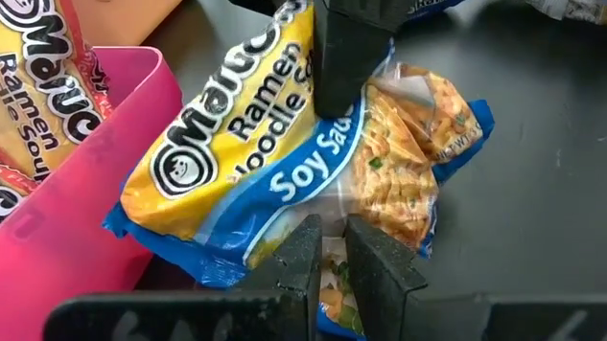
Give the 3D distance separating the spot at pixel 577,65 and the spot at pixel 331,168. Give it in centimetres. about 17.8 cm
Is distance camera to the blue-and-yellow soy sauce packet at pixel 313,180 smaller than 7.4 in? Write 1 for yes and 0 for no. 1
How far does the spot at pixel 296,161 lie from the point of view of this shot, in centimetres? about 10.0 cm
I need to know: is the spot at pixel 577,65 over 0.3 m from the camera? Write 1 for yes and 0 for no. 0
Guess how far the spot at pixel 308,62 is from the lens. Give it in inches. about 4.1 in
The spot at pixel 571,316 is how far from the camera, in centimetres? about 3.5 cm
